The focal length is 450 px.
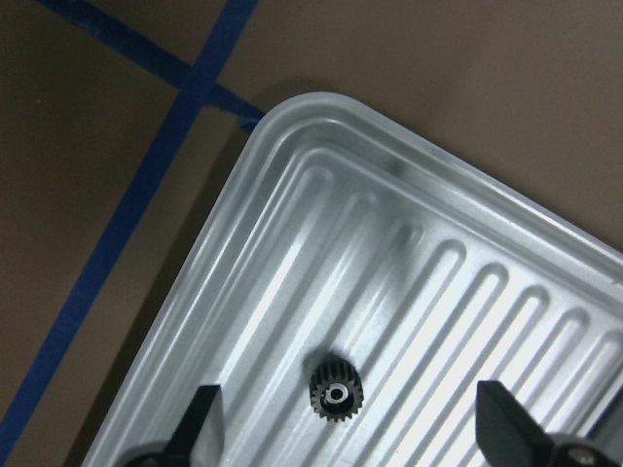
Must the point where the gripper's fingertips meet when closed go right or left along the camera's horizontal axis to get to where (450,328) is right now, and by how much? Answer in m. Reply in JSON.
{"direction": "right", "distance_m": 0.045}

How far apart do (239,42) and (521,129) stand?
11.2cm

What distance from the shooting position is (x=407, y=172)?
17.4 centimetres

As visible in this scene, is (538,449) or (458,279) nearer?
(538,449)

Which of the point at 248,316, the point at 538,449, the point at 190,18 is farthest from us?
the point at 248,316

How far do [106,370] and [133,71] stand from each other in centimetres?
12.2

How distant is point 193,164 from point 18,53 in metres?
0.076

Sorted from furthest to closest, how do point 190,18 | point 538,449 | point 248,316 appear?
point 248,316, point 190,18, point 538,449

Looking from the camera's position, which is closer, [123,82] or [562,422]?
[123,82]

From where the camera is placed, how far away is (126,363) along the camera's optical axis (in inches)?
7.52

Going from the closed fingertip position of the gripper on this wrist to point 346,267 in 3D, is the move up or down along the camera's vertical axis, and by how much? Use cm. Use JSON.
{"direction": "up", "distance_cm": 4.4}

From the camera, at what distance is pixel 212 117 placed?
6.78 inches

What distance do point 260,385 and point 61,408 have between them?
0.284ft

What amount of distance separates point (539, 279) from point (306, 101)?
117 millimetres

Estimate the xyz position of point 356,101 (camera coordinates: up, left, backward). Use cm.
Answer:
(4.7, -1.5, -16.0)

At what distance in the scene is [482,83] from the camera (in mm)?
171

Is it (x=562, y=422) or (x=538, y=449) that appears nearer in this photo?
(x=538, y=449)

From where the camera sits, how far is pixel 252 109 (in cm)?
17.2

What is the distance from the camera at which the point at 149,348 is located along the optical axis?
0.180 metres

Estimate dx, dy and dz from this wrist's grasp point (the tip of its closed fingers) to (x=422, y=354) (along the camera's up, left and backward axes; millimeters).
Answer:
(7, -34, -29)

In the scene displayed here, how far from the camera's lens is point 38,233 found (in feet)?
0.591

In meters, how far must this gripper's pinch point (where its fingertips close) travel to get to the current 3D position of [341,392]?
0.026

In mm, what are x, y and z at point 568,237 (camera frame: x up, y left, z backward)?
(-2, -100, -178)

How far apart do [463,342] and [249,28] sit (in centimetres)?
15.0

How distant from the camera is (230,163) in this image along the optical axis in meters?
0.176

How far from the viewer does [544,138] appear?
0.574ft

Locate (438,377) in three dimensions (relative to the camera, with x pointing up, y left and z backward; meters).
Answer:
(-0.061, -0.053, -0.191)
